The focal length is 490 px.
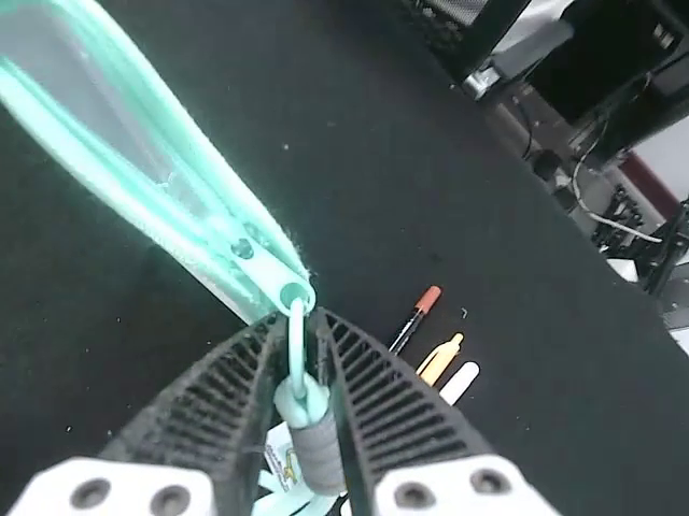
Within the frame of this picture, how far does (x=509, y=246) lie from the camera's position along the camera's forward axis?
417mm

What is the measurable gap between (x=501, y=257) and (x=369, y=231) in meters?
0.118

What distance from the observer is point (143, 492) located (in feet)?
0.233

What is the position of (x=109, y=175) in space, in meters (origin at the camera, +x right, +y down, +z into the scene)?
(-0.061, -0.020, 0.131)

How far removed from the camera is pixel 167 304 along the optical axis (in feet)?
1.023

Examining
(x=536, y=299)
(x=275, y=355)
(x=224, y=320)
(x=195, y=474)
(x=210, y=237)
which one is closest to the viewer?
(x=195, y=474)

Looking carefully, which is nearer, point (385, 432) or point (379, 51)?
point (385, 432)

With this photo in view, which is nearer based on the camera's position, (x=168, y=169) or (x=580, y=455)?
(x=168, y=169)

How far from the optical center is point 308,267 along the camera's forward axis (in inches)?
13.88

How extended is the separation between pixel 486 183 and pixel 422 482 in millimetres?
390

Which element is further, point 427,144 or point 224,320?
point 427,144

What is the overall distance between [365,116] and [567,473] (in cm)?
31.9

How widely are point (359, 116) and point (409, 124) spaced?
4.7 cm

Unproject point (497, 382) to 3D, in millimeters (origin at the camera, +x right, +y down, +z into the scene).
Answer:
(120, 99, 369)

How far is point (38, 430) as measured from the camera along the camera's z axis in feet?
0.879

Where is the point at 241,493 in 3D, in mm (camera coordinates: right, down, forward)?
(-17, 42, 85)

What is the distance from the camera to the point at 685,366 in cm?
43.2

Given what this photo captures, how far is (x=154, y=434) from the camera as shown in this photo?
0.274ft

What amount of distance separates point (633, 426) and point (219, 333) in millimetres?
335

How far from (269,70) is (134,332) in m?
0.232

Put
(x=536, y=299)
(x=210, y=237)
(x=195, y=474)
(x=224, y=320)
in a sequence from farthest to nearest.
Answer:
(x=536, y=299), (x=224, y=320), (x=210, y=237), (x=195, y=474)

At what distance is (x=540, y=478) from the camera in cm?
35.3

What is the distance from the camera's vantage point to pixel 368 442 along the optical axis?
84 millimetres
